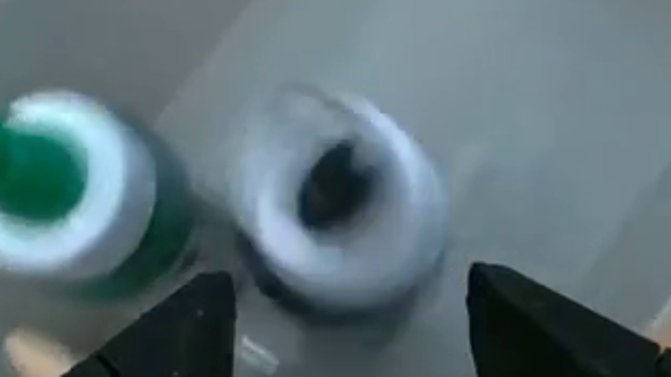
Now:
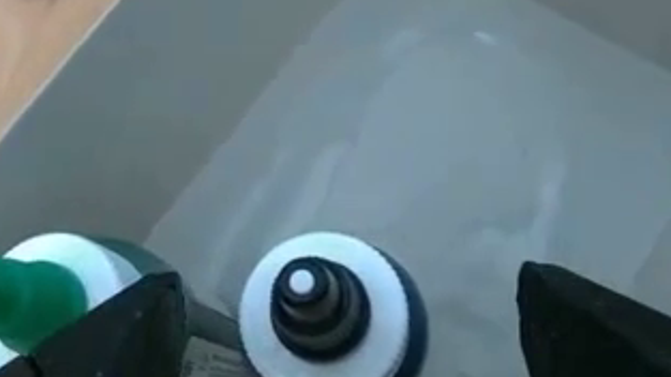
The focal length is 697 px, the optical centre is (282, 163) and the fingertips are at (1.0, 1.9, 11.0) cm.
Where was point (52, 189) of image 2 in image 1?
[52, 60]
